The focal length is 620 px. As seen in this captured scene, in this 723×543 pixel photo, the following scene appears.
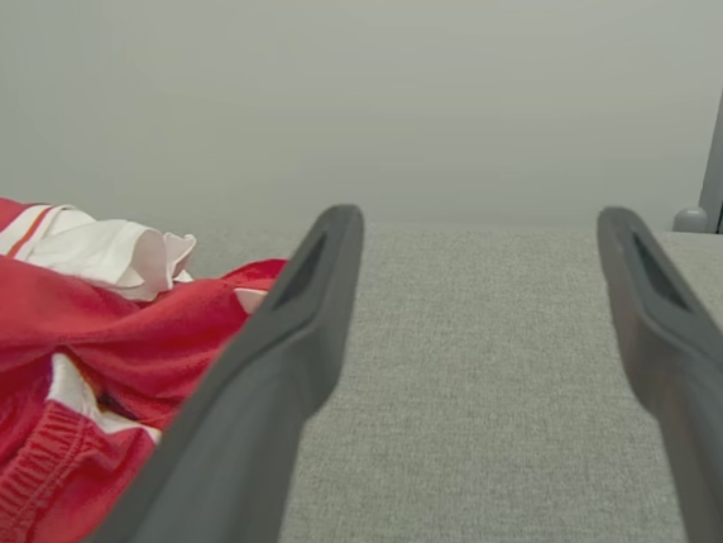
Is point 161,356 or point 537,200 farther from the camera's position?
point 537,200

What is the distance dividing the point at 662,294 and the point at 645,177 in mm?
671

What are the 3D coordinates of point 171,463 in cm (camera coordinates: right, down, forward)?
(-1.8, 1.9, 7.0)

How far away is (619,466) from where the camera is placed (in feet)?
0.85

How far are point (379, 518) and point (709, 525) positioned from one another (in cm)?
21.5

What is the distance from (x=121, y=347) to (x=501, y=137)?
0.51 metres

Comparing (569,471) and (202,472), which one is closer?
(202,472)

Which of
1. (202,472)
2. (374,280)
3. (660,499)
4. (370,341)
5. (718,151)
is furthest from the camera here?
(718,151)

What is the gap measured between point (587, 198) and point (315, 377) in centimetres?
68.6

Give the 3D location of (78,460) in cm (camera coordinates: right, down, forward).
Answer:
(-10.0, 6.7, 26.1)

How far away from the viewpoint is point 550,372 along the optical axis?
310 mm

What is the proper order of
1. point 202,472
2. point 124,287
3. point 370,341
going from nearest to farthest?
point 202,472
point 124,287
point 370,341

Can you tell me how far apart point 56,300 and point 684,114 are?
615 millimetres

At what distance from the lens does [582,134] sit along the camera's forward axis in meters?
0.67

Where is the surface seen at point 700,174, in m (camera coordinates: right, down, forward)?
(0.394, -0.109, 0.655)

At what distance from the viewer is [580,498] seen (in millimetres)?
251

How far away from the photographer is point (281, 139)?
0.77 m

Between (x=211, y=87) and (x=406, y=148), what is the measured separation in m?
0.24

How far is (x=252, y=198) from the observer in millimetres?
824

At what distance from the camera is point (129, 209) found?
2.888 ft

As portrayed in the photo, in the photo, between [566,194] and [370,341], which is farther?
[566,194]

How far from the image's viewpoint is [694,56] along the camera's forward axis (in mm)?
584

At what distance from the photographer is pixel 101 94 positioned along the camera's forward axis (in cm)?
79.2
